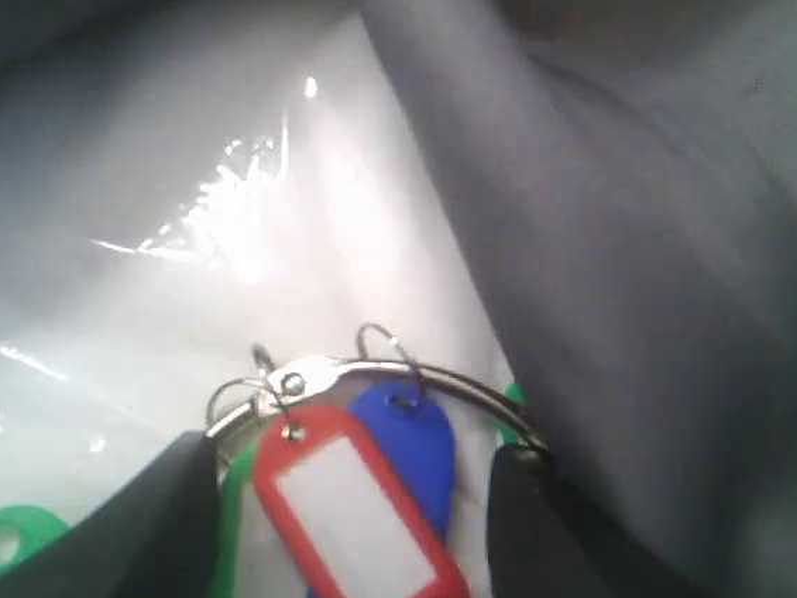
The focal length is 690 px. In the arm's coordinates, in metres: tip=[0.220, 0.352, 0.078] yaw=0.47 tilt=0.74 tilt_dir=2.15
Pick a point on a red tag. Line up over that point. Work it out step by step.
Red tag: at (351, 529)
Spot straight below the gripper: (353, 493)
Gap right in the image ~ 0.000 m
Gap up in the image ~ -0.007 m
Image right, in the arm's axes = (cos(yaw), sin(yaw)) = (cos(0.47), sin(0.47)) = (0.892, 0.453)
Image up, in the arm's axes = (-sin(yaw), cos(yaw)) = (-0.453, 0.892)
Move = gap right * image right + gap up * image up = 0.000 * (0.892, 0.453) + (-0.007) * (-0.453, 0.892) = (0.003, -0.006) m
New position = tip + move = (0.220, 0.352) + (0.003, -0.006) = (0.223, 0.346) m
Length of the move = sqrt(0.003**2 + (-0.006)**2) = 0.007 m
Lined up already (within 0.02 m)? 0.007 < 0.02, so yes
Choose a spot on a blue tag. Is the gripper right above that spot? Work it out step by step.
Blue tag: at (415, 444)
Spot straight below the gripper: (353, 493)
Gap right in the image ~ 0.011 m
Gap up in the image ~ 0.008 m
Image right, in the arm's axes = (cos(yaw), sin(yaw)) = (cos(0.47), sin(0.47)) = (0.892, 0.453)
Image up, in the arm's axes = (-sin(yaw), cos(yaw)) = (-0.453, 0.892)
Move = gap right * image right + gap up * image up = 0.011 * (0.892, 0.453) + 0.008 * (-0.453, 0.892) = (0.006, 0.012) m
New position = tip + move = (0.220, 0.352) + (0.006, 0.012) = (0.226, 0.364) m
Length of the move = sqrt(0.006**2 + 0.012**2) = 0.013 m
Lined up (within 0.02 m)? 0.013 < 0.02, so yes
